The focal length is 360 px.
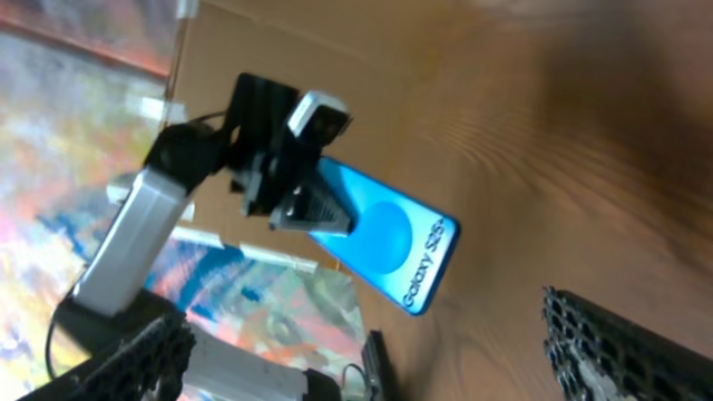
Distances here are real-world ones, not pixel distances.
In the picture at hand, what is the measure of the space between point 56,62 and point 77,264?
53.8 centimetres

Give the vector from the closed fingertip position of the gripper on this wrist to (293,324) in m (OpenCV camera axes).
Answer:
(-0.189, 0.365, 1.050)

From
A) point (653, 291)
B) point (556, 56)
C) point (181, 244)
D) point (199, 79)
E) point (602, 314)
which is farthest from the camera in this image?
point (181, 244)

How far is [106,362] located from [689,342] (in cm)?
31.5

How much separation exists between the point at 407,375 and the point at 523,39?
54.5 cm

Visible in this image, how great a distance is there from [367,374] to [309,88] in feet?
2.205

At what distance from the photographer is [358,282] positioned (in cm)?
100.0

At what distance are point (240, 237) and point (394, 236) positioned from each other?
0.844 meters

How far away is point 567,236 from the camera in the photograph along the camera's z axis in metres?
0.347

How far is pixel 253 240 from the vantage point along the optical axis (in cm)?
103.5

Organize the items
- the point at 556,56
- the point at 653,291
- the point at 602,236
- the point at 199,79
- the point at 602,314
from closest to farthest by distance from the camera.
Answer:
the point at 602,314, the point at 653,291, the point at 602,236, the point at 556,56, the point at 199,79

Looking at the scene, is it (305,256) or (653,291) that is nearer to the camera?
(653,291)

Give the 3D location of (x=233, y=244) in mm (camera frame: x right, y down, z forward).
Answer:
(-342, 131, 1033)

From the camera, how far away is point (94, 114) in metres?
0.890

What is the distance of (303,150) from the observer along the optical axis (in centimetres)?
33.7

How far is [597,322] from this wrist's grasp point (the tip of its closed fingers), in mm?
55

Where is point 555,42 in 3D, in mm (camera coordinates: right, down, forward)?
(254, -196, 450)

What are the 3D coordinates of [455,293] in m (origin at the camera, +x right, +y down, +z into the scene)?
(0.144, 0.134, 0.511)

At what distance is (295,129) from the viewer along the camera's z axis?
1.068 ft

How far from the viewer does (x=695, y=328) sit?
229 mm

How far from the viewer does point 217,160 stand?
0.388 meters

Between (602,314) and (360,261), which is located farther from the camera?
(360,261)

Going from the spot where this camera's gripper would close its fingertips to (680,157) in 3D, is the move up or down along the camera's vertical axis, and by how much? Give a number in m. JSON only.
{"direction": "up", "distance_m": 0.066}

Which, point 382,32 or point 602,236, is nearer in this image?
point 602,236

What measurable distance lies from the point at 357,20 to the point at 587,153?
0.700m

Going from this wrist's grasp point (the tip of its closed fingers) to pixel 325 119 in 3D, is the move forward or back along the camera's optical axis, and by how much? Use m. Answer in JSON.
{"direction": "forward", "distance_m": 0.232}

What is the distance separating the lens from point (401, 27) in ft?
2.965
